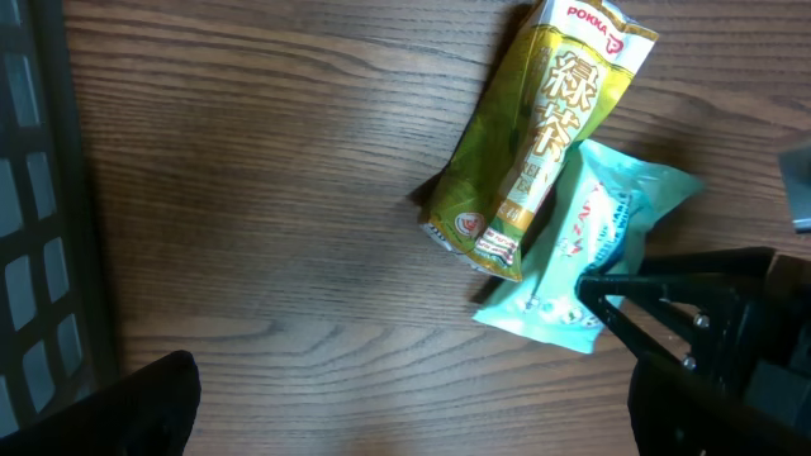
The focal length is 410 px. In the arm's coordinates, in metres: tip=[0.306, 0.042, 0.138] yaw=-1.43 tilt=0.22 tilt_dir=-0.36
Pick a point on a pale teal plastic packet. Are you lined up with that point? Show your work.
Pale teal plastic packet: pixel (617, 190)
Where the gripper would land: (379, 220)
Error right in the picture ≈ 0.123 m
Error up in the picture ≈ 0.022 m
Picture right, in the arm's axes = (cos(yaw), sin(yaw)) = (cos(-1.43), sin(-1.43)) = (0.140, -0.990)
Picture up, in the arm's axes = (-sin(yaw), cos(yaw)) = (0.990, 0.140)
Move = error right × picture right + error up × picture up = 0.123 × (0.140, -0.990) + 0.022 × (0.990, 0.140) = (0.039, -0.119) m
Goal = tip + move = (0.306, 0.042) + (0.039, -0.119) = (0.345, -0.077) m
Distance to move = √(0.039² + (-0.119)²) = 0.125 m
Lined up (within 0.02 m)? 0.125 ≥ 0.02, so no
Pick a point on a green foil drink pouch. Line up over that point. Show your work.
Green foil drink pouch: pixel (578, 51)
Where the gripper would land: (379, 220)
Error right in the picture ≈ 0.083 m
Error up in the picture ≈ 0.085 m
Picture right, in the arm's axes = (cos(yaw), sin(yaw)) = (cos(-1.43), sin(-1.43)) = (0.140, -0.990)
Picture up, in the arm's axes = (-sin(yaw), cos(yaw)) = (0.990, 0.140)
Move = error right × picture right + error up × picture up = 0.083 × (0.140, -0.990) + 0.085 × (0.990, 0.140) = (0.096, -0.070) m
Goal = tip + move = (0.306, 0.042) + (0.096, -0.070) = (0.402, -0.028) m
Distance to move = √(0.096² + (-0.070)²) = 0.119 m
Lined up already (within 0.02 m)? 0.119 ≥ 0.02, so no
